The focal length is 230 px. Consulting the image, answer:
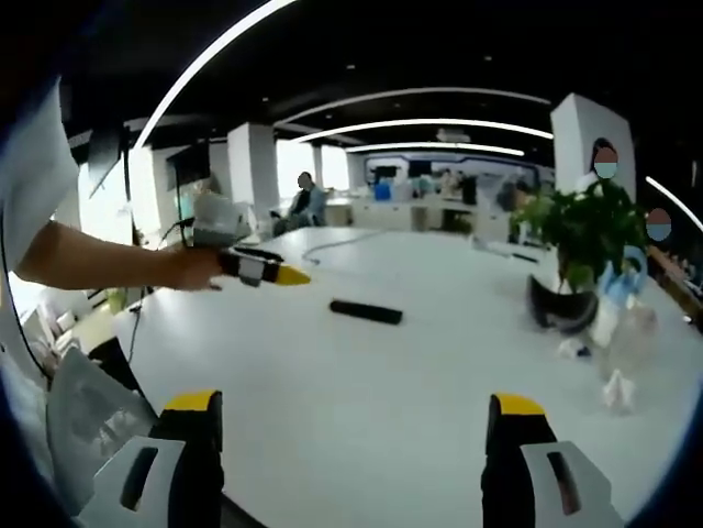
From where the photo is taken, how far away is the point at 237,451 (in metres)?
0.19

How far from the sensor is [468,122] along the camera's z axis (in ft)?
11.47

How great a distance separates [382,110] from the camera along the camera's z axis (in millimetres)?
3682

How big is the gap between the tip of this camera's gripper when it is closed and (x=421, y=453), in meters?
0.15

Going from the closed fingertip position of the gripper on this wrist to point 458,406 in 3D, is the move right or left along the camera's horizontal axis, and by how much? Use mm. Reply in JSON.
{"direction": "right", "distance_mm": 118}

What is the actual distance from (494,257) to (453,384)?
24.99 inches

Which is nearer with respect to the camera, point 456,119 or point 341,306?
point 341,306

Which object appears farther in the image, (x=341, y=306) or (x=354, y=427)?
(x=341, y=306)

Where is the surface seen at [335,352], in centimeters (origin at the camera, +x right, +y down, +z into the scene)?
(-2.8, 10.7, 35.4)

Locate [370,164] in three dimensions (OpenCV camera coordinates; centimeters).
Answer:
(44.0, -308.8, 541.1)

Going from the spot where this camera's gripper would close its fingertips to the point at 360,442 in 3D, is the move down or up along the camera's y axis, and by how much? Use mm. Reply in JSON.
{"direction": "down", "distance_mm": 115}

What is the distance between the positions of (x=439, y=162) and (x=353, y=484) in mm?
6047

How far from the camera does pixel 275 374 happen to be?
0.31 meters

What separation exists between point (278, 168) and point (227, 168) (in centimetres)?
113.7

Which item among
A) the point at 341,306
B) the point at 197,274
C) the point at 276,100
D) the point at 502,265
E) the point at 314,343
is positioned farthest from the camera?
the point at 276,100

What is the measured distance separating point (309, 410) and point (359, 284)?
37.4cm

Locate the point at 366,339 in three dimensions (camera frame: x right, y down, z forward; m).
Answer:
(0.021, 0.091, 0.380)

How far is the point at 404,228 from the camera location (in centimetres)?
277.5

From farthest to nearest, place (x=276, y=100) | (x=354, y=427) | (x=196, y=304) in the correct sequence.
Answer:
1. (x=276, y=100)
2. (x=196, y=304)
3. (x=354, y=427)

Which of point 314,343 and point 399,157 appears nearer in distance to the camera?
point 314,343

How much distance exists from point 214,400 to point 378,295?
1.503 feet

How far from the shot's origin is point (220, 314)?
0.47m

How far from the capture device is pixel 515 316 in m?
0.39

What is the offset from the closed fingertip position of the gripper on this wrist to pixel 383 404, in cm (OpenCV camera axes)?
(2.6, 9.1, 13.0)

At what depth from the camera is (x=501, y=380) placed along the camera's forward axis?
0.852 ft

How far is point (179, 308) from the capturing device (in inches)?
19.77

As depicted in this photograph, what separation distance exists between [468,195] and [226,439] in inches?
142.54
